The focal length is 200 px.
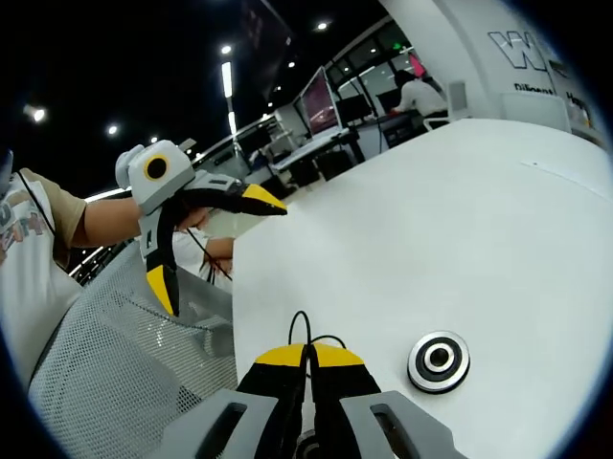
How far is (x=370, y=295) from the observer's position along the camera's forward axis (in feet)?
0.604

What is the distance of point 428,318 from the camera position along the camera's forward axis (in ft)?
0.437

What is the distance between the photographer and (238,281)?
32.5cm

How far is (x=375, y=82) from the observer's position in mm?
2572

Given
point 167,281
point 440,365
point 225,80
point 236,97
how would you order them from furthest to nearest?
point 236,97
point 225,80
point 167,281
point 440,365

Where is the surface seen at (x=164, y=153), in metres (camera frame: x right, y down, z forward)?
(-0.155, -0.095, 0.160)

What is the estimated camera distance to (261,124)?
416.0 centimetres

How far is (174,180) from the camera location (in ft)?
0.596

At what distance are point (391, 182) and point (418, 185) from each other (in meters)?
0.072

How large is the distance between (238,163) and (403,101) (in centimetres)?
356.8

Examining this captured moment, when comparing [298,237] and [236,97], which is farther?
[236,97]

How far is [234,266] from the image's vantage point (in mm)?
387

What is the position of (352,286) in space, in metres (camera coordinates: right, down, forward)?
(0.046, 0.046, 0.205)

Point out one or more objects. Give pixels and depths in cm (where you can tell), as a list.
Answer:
- wheel [440, 358]: 8.9 cm
- held ring [300, 331]

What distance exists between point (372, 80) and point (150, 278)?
3998mm

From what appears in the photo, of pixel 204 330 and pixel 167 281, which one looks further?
pixel 204 330

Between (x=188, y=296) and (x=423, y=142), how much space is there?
724mm

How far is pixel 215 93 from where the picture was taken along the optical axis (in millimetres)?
2438
